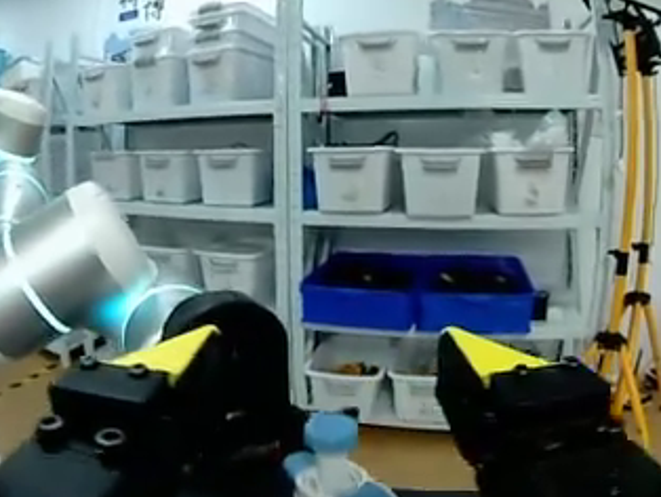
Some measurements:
Prompt: I wonder if the spot at [108, 60] is further away from the camera than the spot at [434, 15]. Reply YES or NO.
Response: YES

Prompt: depth check: the spot at [329, 55] vs the spot at [93, 226], which is farther
Response: the spot at [329, 55]

Prompt: Depth estimate for the spot at [422, 441], please.
Response: 1.69 meters

Prompt: distance from camera to the spot at [234, 276]?
Response: 1.80 meters

Prompt: Along the viewing direction, how far away is the spot at [142, 57]?
Response: 1.70 meters

